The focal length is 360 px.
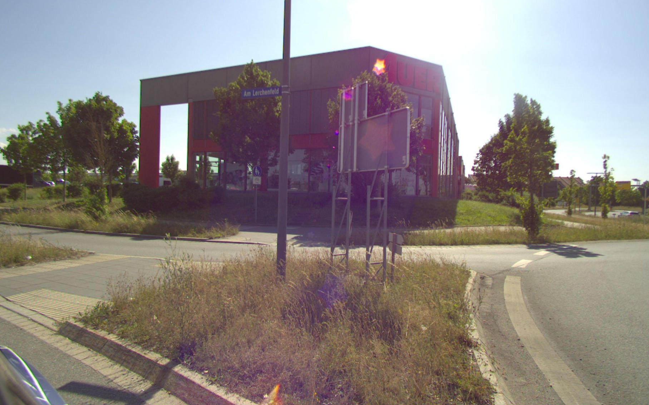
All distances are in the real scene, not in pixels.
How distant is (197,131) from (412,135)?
98.5 ft

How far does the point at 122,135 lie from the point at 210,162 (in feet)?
41.3

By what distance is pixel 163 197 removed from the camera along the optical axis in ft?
76.0

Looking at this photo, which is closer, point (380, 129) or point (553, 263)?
point (380, 129)

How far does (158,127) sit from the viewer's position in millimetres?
34300

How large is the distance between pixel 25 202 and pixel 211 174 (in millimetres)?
16303

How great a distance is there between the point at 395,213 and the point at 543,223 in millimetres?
7753

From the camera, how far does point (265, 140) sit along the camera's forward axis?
20841 mm

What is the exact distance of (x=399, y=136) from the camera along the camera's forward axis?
557 centimetres

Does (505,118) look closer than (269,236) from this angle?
No

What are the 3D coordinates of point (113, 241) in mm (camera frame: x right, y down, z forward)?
(-7620, 1364, 12720)

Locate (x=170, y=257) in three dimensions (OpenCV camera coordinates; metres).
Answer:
(-3.99, 1.40, 9.14)

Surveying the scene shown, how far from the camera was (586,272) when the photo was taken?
7552mm

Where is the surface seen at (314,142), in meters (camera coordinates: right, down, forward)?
(-0.79, -4.52, 27.77)

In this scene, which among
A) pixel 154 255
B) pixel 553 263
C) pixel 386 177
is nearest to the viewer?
pixel 386 177

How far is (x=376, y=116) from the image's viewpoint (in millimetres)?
6026

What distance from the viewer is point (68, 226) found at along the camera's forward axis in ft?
52.0

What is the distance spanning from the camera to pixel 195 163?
106 ft

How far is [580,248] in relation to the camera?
39.7 ft

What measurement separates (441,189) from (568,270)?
27675 millimetres

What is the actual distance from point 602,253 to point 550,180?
5329mm

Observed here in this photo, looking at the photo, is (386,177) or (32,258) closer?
(386,177)

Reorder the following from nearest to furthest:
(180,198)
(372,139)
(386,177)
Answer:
1. (386,177)
2. (372,139)
3. (180,198)
